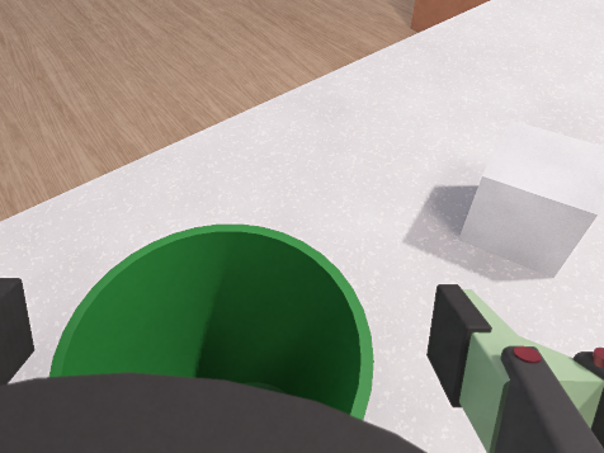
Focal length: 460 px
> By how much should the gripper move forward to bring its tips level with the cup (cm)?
4.2 cm
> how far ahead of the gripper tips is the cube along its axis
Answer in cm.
8.9 cm
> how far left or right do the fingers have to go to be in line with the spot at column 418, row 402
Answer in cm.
right 7.0 cm
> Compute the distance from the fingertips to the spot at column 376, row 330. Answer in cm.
11.4 cm
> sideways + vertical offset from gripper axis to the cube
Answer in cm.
right 12.5 cm and up 0.4 cm
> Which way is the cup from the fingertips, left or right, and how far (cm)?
left 0.6 cm
